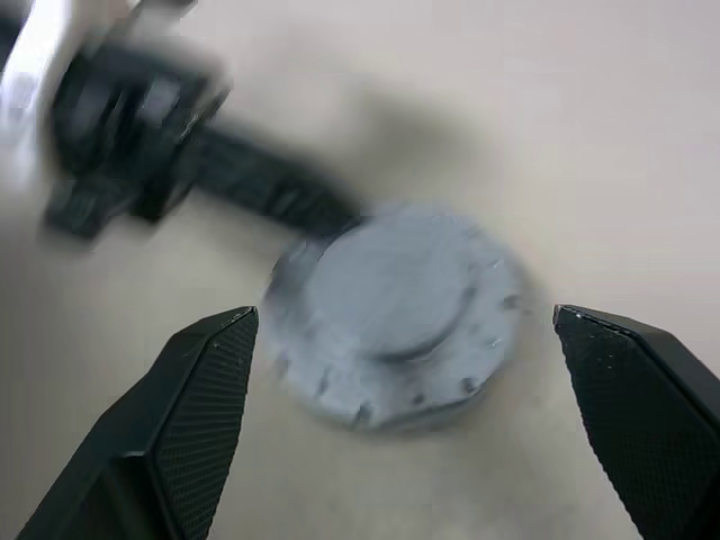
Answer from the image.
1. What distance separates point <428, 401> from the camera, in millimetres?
148 millimetres.
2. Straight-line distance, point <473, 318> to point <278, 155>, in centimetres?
9.0 centimetres.
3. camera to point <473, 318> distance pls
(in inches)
6.2 inches.
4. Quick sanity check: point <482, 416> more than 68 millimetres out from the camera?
Yes.
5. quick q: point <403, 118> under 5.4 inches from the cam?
No.
